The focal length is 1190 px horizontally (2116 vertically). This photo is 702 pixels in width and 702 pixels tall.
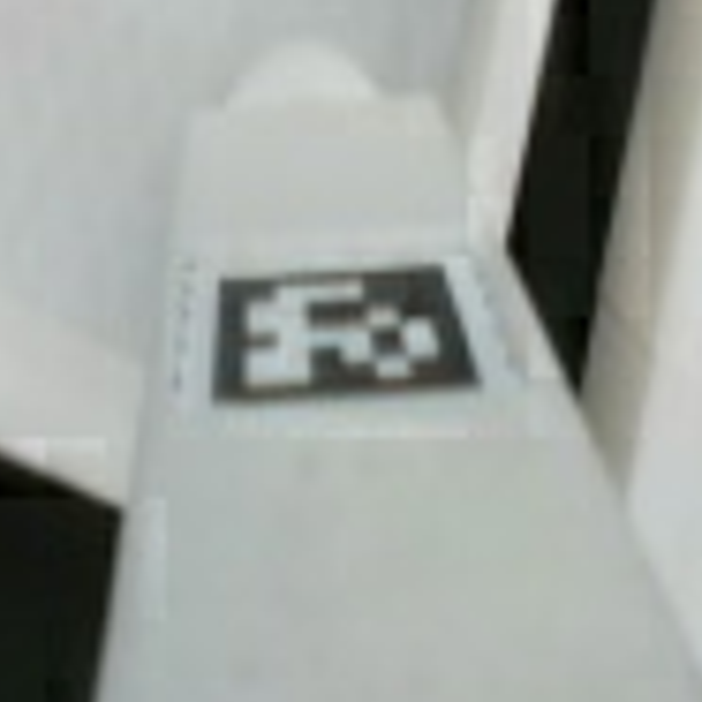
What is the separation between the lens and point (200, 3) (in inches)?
7.21

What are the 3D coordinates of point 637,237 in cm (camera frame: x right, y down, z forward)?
(4.2, -0.9, 17.7)

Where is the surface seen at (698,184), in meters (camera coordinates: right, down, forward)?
(0.047, -0.013, 0.164)

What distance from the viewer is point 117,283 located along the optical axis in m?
0.19

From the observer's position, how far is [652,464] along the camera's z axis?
167 millimetres

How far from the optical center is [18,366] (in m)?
0.17

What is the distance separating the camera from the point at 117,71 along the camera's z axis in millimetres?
183

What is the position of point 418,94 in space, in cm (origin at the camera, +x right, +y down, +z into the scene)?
(1.0, -2.2, 18.6)

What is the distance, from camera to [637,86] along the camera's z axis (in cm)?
18.9

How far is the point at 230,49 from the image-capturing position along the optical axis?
0.18m

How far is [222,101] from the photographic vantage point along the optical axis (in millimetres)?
185

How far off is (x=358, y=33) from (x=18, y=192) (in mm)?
55

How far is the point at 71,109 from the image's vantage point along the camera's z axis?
0.18 metres
